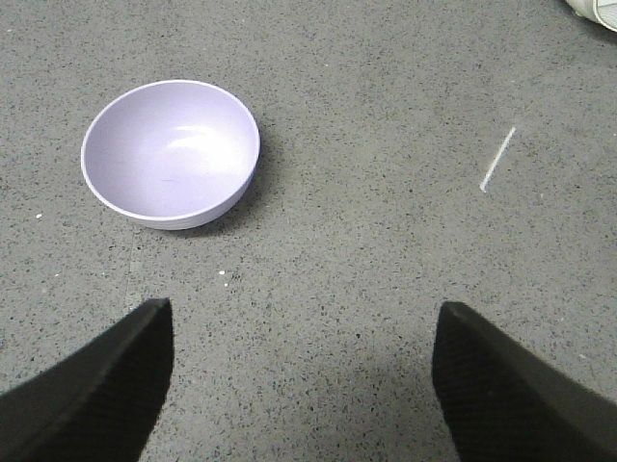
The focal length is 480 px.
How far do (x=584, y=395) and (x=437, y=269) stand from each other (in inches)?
12.23

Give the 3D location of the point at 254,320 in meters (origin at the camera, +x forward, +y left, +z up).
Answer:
(0.361, 0.040, -0.079)

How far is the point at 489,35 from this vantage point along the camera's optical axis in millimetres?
519

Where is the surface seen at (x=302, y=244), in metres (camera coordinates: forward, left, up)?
(0.392, 0.004, -0.024)

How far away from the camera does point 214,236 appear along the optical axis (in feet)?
1.291

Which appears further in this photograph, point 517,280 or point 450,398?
point 517,280

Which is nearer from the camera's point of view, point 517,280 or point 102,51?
point 517,280

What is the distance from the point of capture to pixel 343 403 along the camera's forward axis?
33.3cm

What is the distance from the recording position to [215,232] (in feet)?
1.296

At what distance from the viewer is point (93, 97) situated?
466 millimetres

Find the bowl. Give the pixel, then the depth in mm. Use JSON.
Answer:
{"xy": [172, 153], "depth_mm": 416}

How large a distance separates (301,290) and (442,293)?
111 mm

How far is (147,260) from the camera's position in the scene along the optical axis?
0.383 meters

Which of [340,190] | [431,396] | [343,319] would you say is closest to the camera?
[431,396]

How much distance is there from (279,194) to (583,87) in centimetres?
32.8

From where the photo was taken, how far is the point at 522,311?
0.367 metres

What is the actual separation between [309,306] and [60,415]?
0.998 ft

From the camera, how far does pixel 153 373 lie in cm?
10.3
